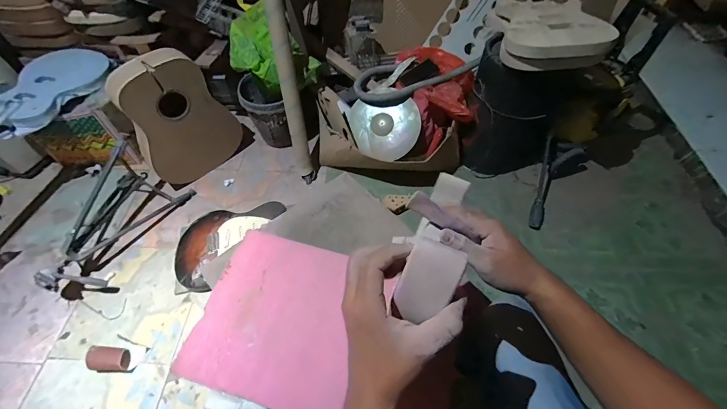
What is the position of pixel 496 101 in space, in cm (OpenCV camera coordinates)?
(52.6, -40.8, 129.4)

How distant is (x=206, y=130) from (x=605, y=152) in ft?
5.39

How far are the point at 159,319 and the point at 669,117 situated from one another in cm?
227.5

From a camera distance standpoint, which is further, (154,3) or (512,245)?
(154,3)

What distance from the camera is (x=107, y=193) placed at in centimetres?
131.7

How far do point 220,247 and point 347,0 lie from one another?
3.841 ft

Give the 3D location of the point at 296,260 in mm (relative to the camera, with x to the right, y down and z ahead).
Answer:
(-154, 129, 758)

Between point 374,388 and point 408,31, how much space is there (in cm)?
152.4

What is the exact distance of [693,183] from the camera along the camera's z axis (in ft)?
4.38

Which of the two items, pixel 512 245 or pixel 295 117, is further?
pixel 295 117

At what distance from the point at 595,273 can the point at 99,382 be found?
5.386 feet

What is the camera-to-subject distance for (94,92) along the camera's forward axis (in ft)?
4.01

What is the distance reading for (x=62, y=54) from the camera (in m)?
1.34

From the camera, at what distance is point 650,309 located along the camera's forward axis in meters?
1.09

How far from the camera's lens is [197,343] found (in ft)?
2.17

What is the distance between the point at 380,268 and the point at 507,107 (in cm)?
123.4

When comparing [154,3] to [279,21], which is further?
[154,3]

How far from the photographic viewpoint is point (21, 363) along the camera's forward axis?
1.02 meters

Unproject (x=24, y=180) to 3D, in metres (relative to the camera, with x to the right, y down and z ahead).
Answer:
(-1.446, -0.102, 1.397)

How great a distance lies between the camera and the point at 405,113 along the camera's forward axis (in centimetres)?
125.4

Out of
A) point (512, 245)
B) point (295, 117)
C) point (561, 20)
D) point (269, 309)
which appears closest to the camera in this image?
point (512, 245)

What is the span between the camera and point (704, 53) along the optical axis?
5.890 ft

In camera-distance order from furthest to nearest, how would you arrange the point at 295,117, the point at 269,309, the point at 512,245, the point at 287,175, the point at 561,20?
the point at 287,175 → the point at 295,117 → the point at 561,20 → the point at 269,309 → the point at 512,245
